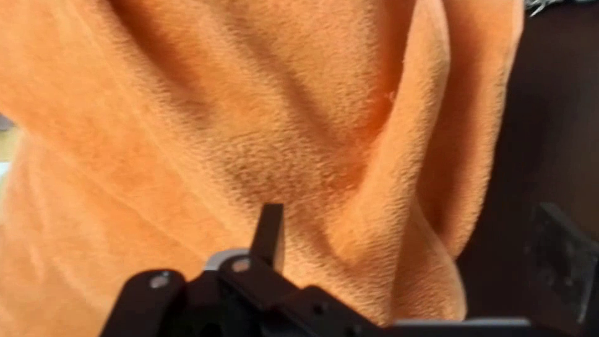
Find the distance between the spot at column 267, row 88 and the camera.
0.204 meters
Which of the spot at column 485, row 30 and the spot at column 129, row 112 is at the greater distance from the camera?
The spot at column 485, row 30
Estimate the camera's range to the spot at column 465, row 67.
0.267 meters
Does the spot at column 70, row 5 appear closer to the camera than the spot at column 244, row 325 in this picture? Answer yes or no.
No
